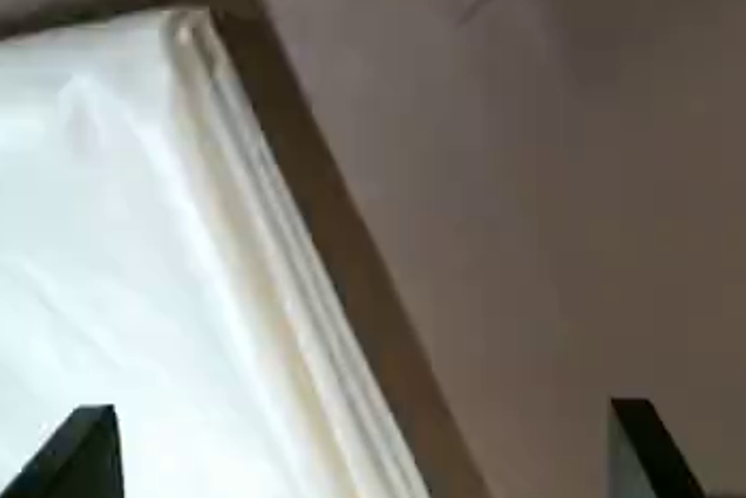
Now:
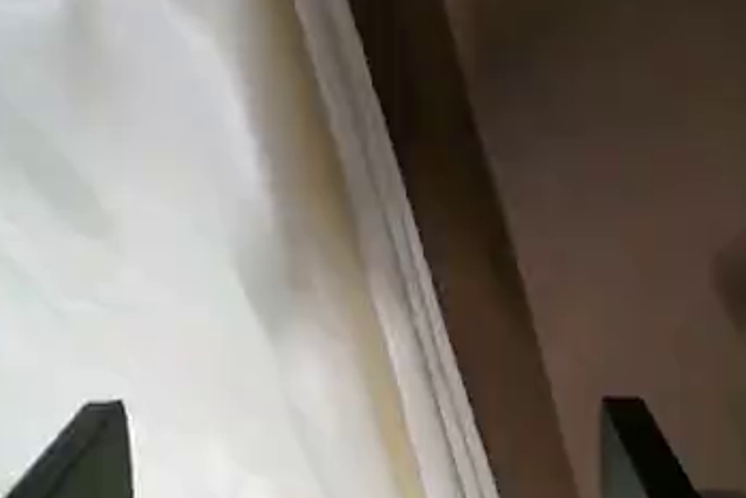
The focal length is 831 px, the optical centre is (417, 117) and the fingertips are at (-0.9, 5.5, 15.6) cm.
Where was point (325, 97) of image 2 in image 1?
[234, 170]
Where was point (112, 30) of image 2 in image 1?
[101, 132]
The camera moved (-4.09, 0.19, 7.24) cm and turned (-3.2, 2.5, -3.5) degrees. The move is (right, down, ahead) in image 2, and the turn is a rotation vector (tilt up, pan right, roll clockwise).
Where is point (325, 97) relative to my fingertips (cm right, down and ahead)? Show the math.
Same point in image 1: (234, 170)
Lens distortion: small
With the camera's turn undone = (234, 170) rotated by (3.2, -2.5, 3.5) degrees = (194, 111)
Shift in x = 194 - 325 = -131 px
Pixels from centre = 194 - 417 = -223 px
Depth = (focal length · move right - pixels from centre · move ahead) / shift = (831 · (-4.09) - (-223) · 7.24) / (-131) = (-3398.79 - (-1614.52)) / (-131) = -1784.27 / (-131) = 13.6 cm
Right of the camera = (x - centre x) · depth / focal length = (325 - 417) · 13.6 / 831 = -1.5 cm
Down from the camera = (y - centre y) · depth / focal length = (97 - 117) · 13.6 / 831 = -0.3 cm
Offset = (right, down, depth) - fingertips = (-1.5, -0.3, 13.6) - (-0.9, 5.5, 15.6) = (-0.6, -5.8, -2.0) cm
Between the fingers? no
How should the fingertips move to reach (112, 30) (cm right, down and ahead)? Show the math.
Same point in image 1: (101, 132)
Lens distortion: small
With the camera's turn undone = (101, 132) rotated by (3.2, -2.5, 3.5) degrees = (59, 65)
Shift in x = 59 - 112 = -53 px
Pixels from centre = 59 - 417 = -358 px
Depth = (focal length · move right - pixels from centre · move ahead) / shift = (831 · (-4.09) - (-358) · 7.24) / (-53) = (-3398.79 - (-2591.92)) / (-53) = -806.87 / (-53) = 15.2 cm
Right of the camera = (x - centre x) · depth / focal length = (112 - 417) · 15.2 / 831 = -5.6 cm
Down from the camera = (y - centre y) · depth / focal length = (30 - 117) · 15.2 / 831 = -1.6 cm
Offset = (right, down, depth) - fingertips = (-5.6, -1.6, 15.2) - (-0.9, 5.5, 15.6) = (-4.7, -7.1, -0.4) cm
Between the fingers? no
